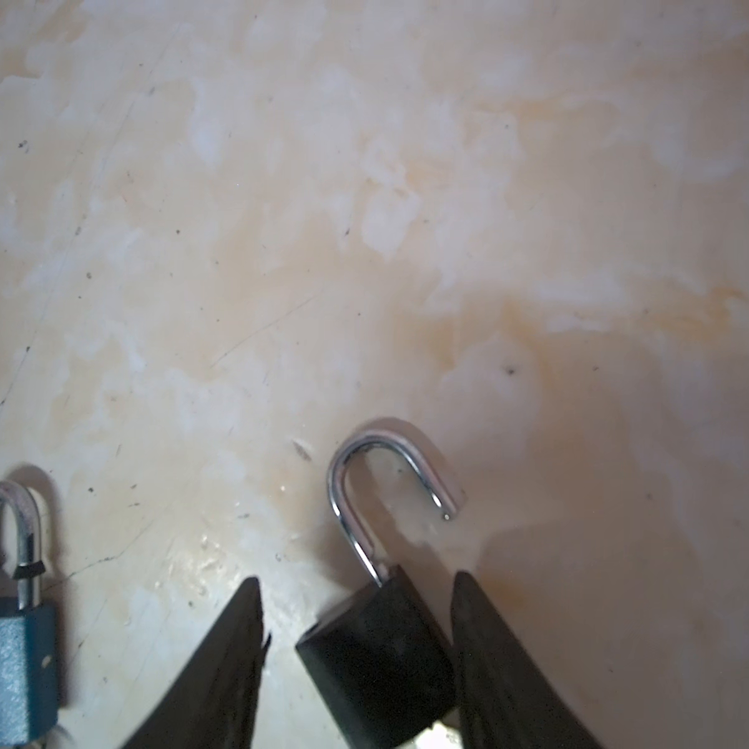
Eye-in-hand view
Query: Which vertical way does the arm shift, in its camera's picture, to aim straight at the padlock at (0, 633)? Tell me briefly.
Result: Direction: down.
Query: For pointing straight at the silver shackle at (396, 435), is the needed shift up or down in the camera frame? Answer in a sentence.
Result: Move the hand up.
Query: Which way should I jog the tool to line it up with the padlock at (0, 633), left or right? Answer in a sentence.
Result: I'm going with left.
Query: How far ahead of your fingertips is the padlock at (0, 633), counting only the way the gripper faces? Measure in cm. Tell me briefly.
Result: 1.8 cm more.
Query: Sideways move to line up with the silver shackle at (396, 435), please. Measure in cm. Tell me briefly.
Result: 1.3 cm to the right or so.
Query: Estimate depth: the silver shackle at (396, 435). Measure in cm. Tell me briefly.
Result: 10.8 cm.
